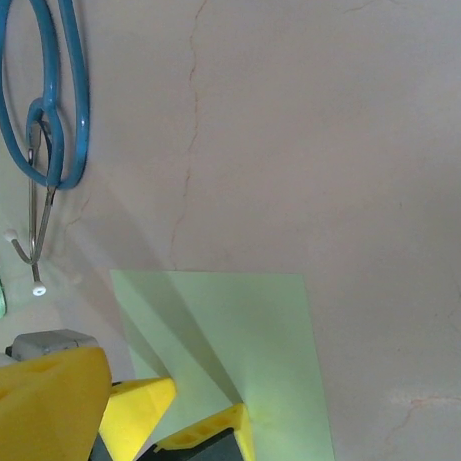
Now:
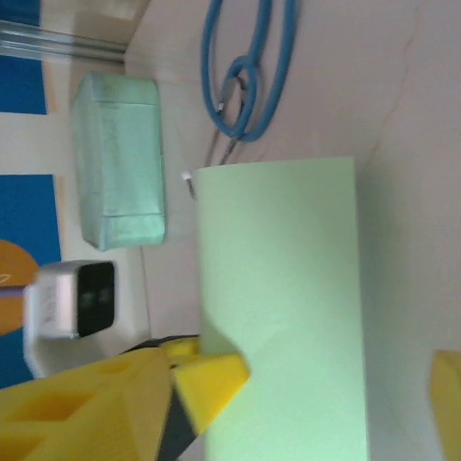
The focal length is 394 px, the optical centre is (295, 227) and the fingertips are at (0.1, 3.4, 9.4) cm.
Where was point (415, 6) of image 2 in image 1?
[189, 36]
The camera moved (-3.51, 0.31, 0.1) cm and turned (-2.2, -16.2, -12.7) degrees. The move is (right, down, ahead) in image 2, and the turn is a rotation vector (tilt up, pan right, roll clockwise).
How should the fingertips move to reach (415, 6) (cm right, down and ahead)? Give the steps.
In image 1: (189, 36)
Lens distortion: small
Without the rotation = (189, 36) rotated by (2.2, 16.2, 12.7) degrees = (347, 15)
Shift in x = 347 - 415 = -68 px
Pixels from centre = 347 - 295 = 52 px
Depth = (focal length · move right - pixels from centre · move ahead) / shift = (394 · (-3.51) - 52 · 0.1) / (-68) = (-1382.94 - 5.2) / (-68) = -1388.14 / (-68) = 20.4 cm
Right of the camera ≈ 6.3 cm
Down from the camera ≈ -11.6 cm
Offset = (right, down, depth) - fingertips = (6.3, -11.6, 20.4) - (0.1, 3.4, 9.4) = (6.2, -15.0, 11.0) cm
Between the fingers? no
